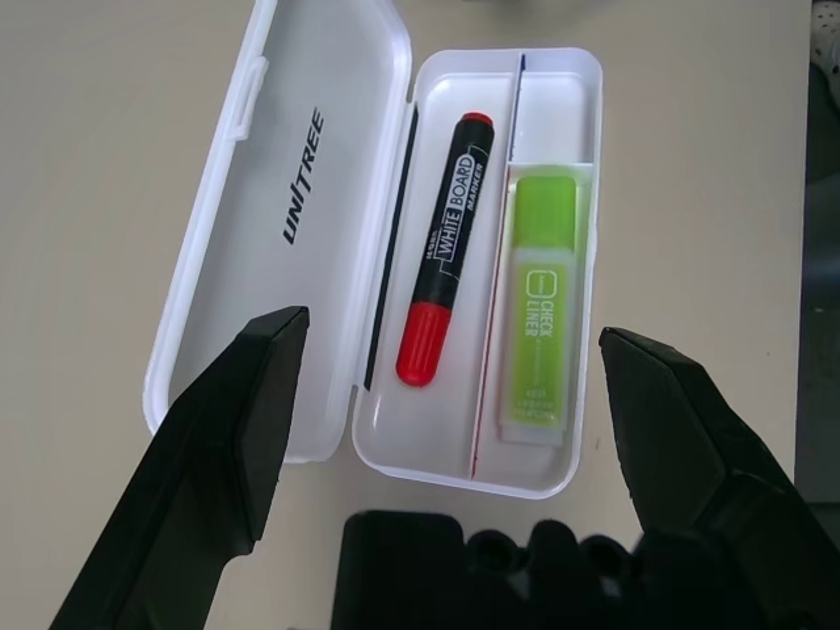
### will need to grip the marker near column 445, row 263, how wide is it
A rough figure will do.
17 mm.

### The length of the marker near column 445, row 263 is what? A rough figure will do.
126 mm.

